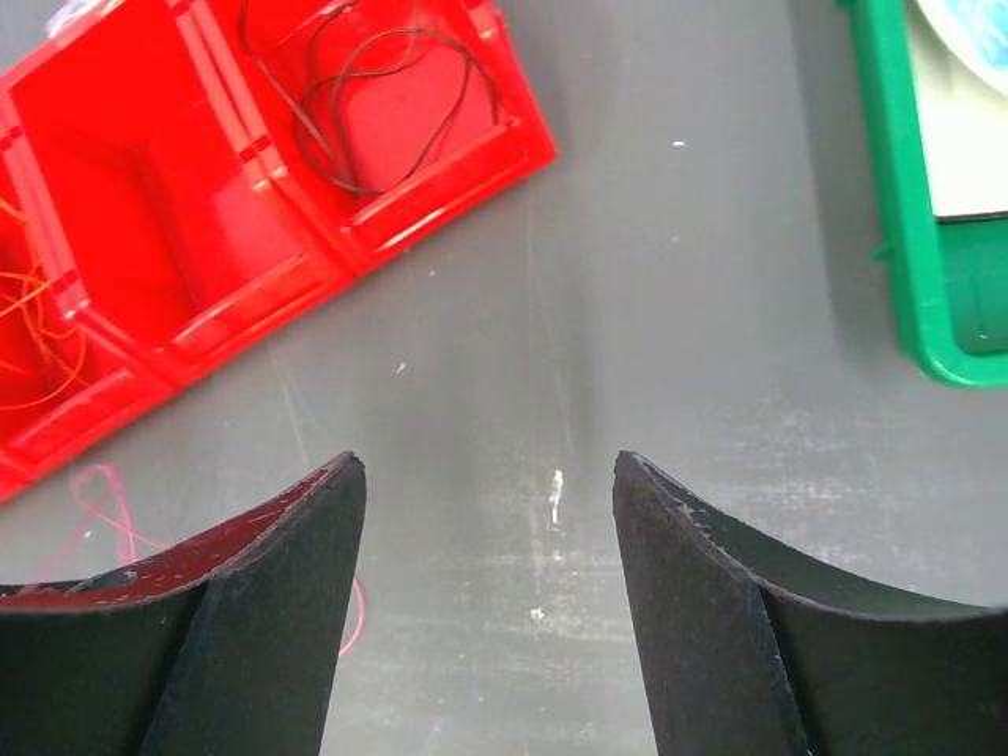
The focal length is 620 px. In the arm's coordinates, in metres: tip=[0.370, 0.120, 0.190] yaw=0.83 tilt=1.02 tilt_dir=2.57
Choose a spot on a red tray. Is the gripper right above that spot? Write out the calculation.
Red tray: pixel (183, 227)
Spot straight below the gripper: (581, 462)
Gap right in the image ≈ -0.245 m
Gap up in the image ≈ 0.143 m
Image right, in the arm's axes = (cos(yaw), sin(yaw)) = (cos(0.83), sin(0.83)) = (0.675, 0.738)
Image up, in the arm's axes = (-sin(yaw), cos(yaw)) = (-0.738, 0.675)
Move = gap right * image right + gap up * image up = -0.245 * (0.675, 0.738) + 0.143 * (-0.738, 0.675) = (-0.271, -0.084) m
Goal = tip + move = (0.370, 0.120) + (-0.271, -0.084) = (0.099, 0.036) m
Distance to move = sqrt((-0.271)^2 + (-0.084)^2) = 0.284 m
Lined up (within 0.02 m)? 0.284 >= 0.02, so no
